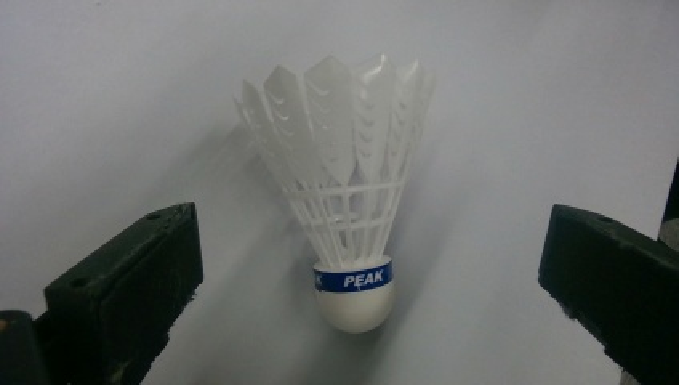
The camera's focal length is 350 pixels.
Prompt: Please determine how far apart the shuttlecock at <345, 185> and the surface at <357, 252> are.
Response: 22 mm

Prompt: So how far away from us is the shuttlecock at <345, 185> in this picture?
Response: 98 mm

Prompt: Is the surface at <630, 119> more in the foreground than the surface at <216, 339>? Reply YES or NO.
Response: NO

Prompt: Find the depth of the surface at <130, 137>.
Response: 130 mm

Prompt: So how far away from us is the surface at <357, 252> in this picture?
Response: 106 mm

